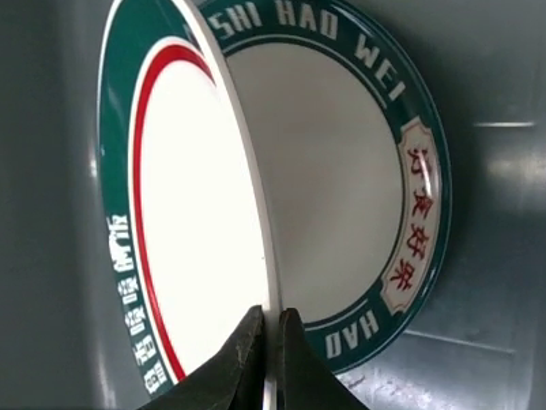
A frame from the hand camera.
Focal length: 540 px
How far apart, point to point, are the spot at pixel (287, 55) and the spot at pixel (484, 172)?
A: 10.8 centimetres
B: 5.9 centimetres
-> A
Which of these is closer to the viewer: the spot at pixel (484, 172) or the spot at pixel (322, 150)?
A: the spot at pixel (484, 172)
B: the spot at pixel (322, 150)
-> A
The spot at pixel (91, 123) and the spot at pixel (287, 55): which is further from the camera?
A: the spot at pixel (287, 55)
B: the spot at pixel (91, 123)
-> B
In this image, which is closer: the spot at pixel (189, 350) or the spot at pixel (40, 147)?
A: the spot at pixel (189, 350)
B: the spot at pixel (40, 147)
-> A
